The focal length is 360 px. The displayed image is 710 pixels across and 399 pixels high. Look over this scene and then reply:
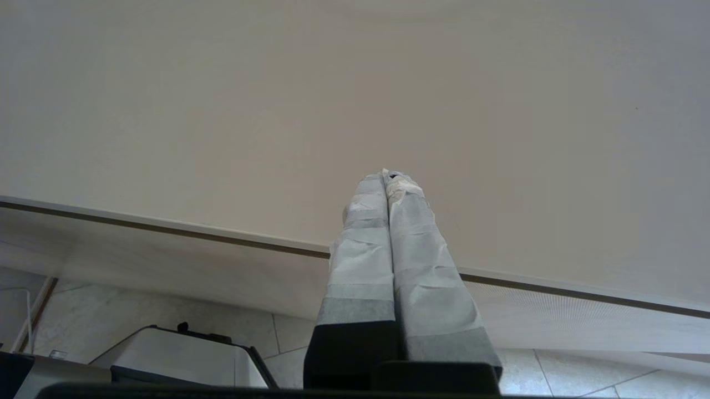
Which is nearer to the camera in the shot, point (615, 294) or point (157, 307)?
point (615, 294)

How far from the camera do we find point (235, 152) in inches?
9.62

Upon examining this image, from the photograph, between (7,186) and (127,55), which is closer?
(7,186)

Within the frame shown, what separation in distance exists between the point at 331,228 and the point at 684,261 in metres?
0.223

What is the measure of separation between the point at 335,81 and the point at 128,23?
0.587 ft

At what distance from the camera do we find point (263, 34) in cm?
28.4

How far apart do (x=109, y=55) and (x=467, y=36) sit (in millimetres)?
282

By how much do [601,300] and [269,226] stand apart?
0.210 m

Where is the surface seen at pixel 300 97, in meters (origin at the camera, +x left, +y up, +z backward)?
(0.041, 0.076, -0.262)

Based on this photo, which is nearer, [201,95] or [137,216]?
[137,216]

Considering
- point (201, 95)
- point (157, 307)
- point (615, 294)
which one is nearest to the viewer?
point (615, 294)

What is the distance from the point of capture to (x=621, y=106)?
0.866 ft

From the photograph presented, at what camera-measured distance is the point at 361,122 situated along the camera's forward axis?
25.4 centimetres

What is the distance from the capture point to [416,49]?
0.280 meters

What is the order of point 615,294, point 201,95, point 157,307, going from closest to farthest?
1. point 615,294
2. point 201,95
3. point 157,307

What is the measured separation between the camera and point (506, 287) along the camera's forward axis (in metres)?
0.219

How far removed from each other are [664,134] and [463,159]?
0.151 metres

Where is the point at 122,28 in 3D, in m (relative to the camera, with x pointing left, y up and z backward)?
(0.189, 0.139, -0.284)

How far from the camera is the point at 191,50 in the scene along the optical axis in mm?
277

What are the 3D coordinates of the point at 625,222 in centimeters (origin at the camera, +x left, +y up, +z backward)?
(-17.5, -1.4, -23.0)

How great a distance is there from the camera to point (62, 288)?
3.190 ft

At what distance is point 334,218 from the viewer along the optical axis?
0.229 metres

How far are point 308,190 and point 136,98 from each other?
0.489ft
